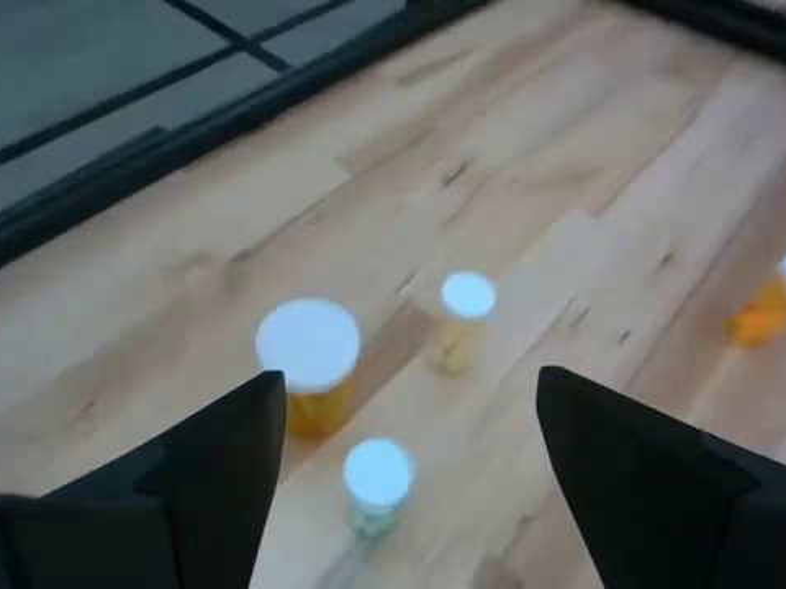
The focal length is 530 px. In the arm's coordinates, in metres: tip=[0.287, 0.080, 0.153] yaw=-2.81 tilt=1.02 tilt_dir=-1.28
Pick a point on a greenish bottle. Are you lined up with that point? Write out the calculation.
Greenish bottle: at (377, 480)
Going straight down, the gripper lands at: (358, 567)
Gap right in the image ≈ 0.003 m
Gap up in the image ≈ 0.018 m
Image right, in the arm's axes = (cos(yaw), sin(yaw)) = (cos(-2.81), sin(-2.81)) = (-0.946, -0.326)
Image up, in the arm's axes = (-sin(yaw), cos(yaw)) = (0.326, -0.946)
Move = gap right * image right + gap up * image up = 0.003 * (-0.946, -0.326) + 0.018 * (0.326, -0.946) = (0.003, -0.018) m
Target = tip + move = (0.287, 0.080) + (0.003, -0.018) = (0.290, 0.062) m
Distance to move = sqrt(0.003^2 + (-0.018)^2) = 0.018 m
Lined up (within 0.02 m)? 0.018 < 0.02, so yes
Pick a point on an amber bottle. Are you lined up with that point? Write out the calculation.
Amber bottle: at (307, 364)
Going straight down, the gripper lands at: (358, 567)
Gap right in the image ≈ -0.027 m
Gap up in the image ≈ 0.065 m
Image right, in the arm's axes = (cos(yaw), sin(yaw)) = (cos(-2.81), sin(-2.81)) = (-0.946, -0.326)
Image up, in the arm's axes = (-sin(yaw), cos(yaw)) = (0.326, -0.946)
Move = gap right * image right + gap up * image up = -0.027 * (-0.946, -0.326) + 0.065 * (0.326, -0.946) = (0.047, -0.053) m
Target = tip + move = (0.287, 0.080) + (0.047, -0.053) = (0.334, 0.027) m
Distance to move = sqrt(0.047^2 + (-0.053)^2) = 0.071 m
Lined up (within 0.02 m)? 0.071 >= 0.02, so no
